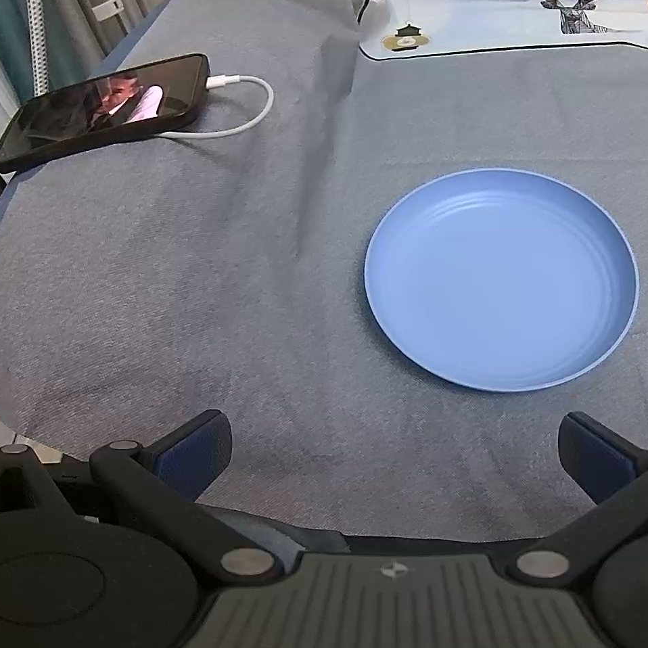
Someone sees this photo directly on a screen. Which half, left or right, should they look at to find the phone?
1) right
2) left
-> 2
Is it false that the phone sits right of the photo's centre?
1) yes
2) no
-> 1
